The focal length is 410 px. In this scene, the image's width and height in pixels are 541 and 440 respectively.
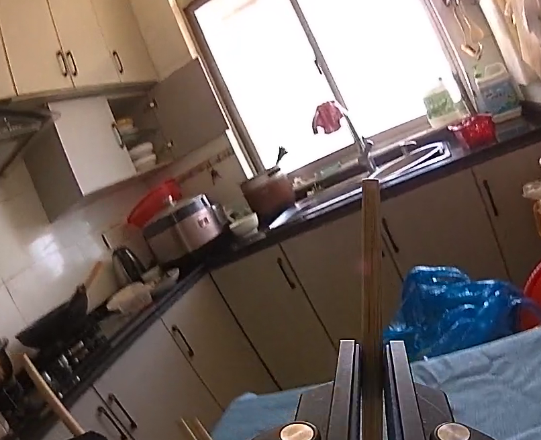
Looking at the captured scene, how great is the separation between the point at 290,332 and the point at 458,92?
124.3 centimetres

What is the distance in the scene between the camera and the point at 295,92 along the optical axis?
6.564ft

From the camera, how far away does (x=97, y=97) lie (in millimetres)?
1782

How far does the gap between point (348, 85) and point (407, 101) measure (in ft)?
0.966

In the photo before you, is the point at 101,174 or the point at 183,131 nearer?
the point at 101,174

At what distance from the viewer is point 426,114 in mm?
1754

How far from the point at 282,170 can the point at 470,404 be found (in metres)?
1.583

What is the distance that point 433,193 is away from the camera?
127.6 cm

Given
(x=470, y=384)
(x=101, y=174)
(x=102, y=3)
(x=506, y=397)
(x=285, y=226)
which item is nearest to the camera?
(x=506, y=397)

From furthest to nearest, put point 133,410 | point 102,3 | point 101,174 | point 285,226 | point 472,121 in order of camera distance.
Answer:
point 102,3 > point 101,174 > point 285,226 > point 472,121 > point 133,410

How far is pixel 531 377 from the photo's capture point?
0.355m

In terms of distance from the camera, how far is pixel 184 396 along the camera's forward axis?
1.312m

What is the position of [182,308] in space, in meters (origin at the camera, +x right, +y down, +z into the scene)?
(-0.332, 0.318, 1.481)

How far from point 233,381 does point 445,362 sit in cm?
124.5

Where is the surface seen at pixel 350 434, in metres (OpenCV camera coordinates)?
(0.015, 0.045, 0.077)

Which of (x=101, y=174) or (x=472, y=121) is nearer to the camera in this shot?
(x=472, y=121)

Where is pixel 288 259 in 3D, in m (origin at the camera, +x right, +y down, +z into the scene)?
(0.066, 0.148, 1.547)

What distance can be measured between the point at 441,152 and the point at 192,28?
1.503m

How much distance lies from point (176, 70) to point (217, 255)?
3.440 feet

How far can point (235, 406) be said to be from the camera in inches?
24.34

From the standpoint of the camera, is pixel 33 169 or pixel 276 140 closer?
pixel 33 169

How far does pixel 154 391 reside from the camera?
3.960 feet

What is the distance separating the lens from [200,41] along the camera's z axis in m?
2.088
